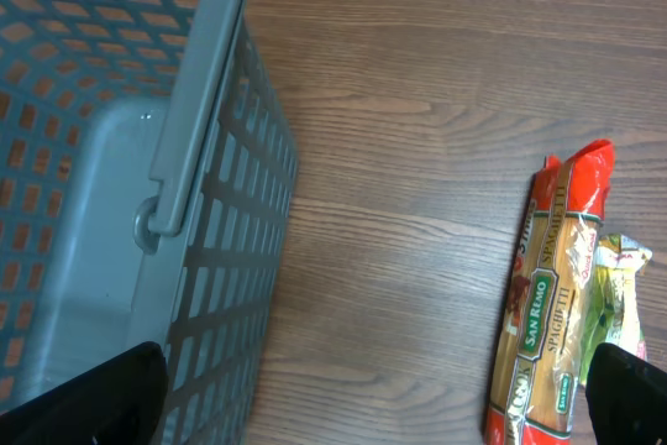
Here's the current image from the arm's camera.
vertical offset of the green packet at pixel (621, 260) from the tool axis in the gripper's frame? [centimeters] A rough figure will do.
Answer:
Down 11 centimeters.
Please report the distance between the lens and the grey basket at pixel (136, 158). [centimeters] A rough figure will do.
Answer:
About 44 centimeters.
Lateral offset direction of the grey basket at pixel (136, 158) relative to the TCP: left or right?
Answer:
Left.
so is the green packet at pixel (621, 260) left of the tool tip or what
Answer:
No.
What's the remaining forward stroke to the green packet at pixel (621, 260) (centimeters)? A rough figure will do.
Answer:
About 22 centimeters.
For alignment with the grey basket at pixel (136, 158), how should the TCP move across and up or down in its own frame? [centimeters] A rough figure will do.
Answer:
Left 26 centimeters and down 6 centimeters.
